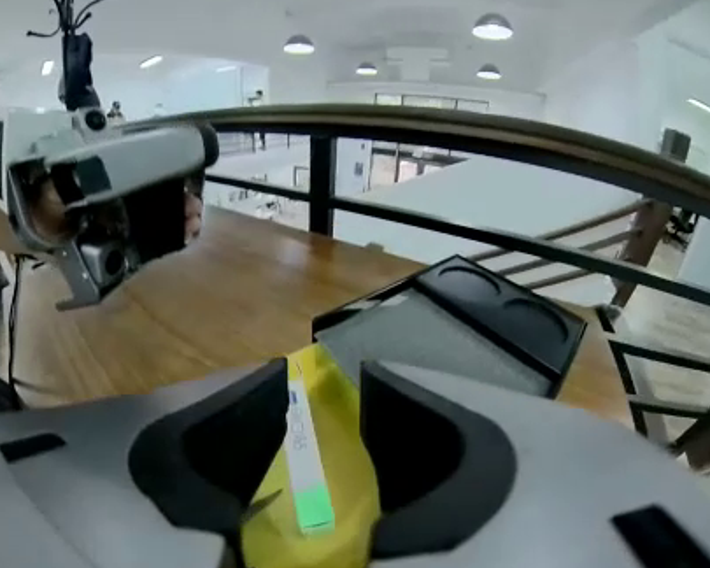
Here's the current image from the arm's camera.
Question: What's the depth of the spot at x=525, y=69 in this frame? In metres, please.
Answer: 4.66

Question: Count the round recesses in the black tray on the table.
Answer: There are two round recesses in the black tray.

Question: The dark railing at x=544, y=153 closer than the spot at x=286, y=76? Reply YES or NO.
Answer: YES.

Question: What is the true 3D distance from the spot at x=525, y=69 to the spot at x=286, y=76? In metres, please.
Answer: 6.19

Question: Estimate the distance between the camera and the spot at x=302, y=130. In metres, please.
Answer: 0.49

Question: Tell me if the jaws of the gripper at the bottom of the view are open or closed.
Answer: The gripper's jaws are partly open, with a yellow object between them.

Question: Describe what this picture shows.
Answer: A gripper with black jaws is at a yellow object bearing a white and green strip, over a wooden table with a black and grey tray and another handheld gripper device at left, beside a dark railing overlooking a bright white indoor space.

